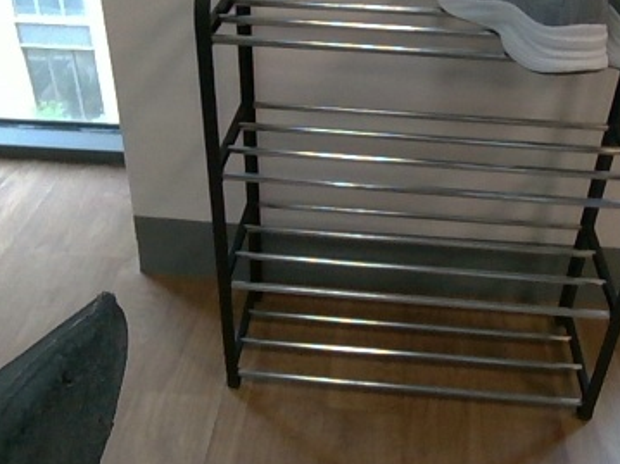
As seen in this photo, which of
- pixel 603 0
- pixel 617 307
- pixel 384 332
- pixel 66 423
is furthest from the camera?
pixel 384 332

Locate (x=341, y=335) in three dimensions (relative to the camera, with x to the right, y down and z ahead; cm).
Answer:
(4.3, 14.1, 96.0)

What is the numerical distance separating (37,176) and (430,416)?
2.937 ft

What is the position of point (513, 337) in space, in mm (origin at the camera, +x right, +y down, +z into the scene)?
(276, 141, 935)

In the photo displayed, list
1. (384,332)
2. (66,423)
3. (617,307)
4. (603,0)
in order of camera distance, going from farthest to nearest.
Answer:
(384,332)
(617,307)
(603,0)
(66,423)

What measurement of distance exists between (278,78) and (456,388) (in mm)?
451

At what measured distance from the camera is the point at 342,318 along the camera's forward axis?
957mm

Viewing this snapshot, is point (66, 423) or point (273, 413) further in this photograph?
point (273, 413)

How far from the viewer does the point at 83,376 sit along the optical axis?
3.49 inches

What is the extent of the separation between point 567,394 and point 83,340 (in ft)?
2.900

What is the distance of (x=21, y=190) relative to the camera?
4.306ft

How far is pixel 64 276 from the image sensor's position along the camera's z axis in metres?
1.123

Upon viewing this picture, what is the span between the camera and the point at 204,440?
85.9 centimetres

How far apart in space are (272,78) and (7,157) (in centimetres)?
78.7

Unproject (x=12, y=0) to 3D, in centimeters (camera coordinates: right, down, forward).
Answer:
(-57.2, -44.6, 131.0)

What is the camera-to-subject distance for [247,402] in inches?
35.25

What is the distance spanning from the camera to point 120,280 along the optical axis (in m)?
1.105

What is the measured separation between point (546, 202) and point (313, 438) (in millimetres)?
424

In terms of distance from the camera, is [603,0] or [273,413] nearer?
[603,0]

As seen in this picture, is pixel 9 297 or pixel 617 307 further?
pixel 9 297

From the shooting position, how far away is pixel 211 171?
0.731m

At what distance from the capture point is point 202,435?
86.5 cm

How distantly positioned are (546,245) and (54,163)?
961 millimetres
